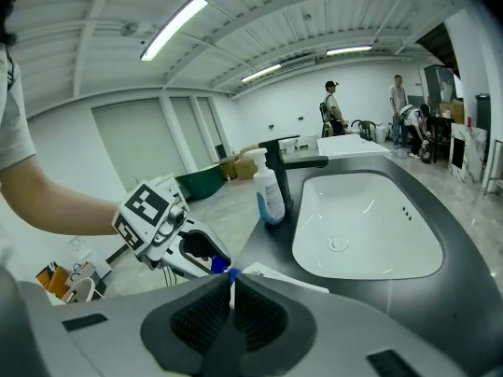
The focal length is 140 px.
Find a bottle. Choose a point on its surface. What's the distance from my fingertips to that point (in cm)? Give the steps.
Where the fingertips would meet: pixel (223, 268), depth ≈ 10.7 cm
Bottle: pixel (270, 201), depth ≈ 29.3 cm
Ahead = object depth − fingertip depth = 29.3 − 10.7 = 18.6 cm
Right of the fingertips ≈ 8.8 cm
Down from the fingertips ≈ -5.5 cm
Total distance = √(ahead² + right² + down²) = √(18.6² + 8.8² + (-5.5)²) = 21.3 cm
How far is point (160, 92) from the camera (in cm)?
261.7
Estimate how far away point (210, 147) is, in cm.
396.8
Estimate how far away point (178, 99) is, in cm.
316.4
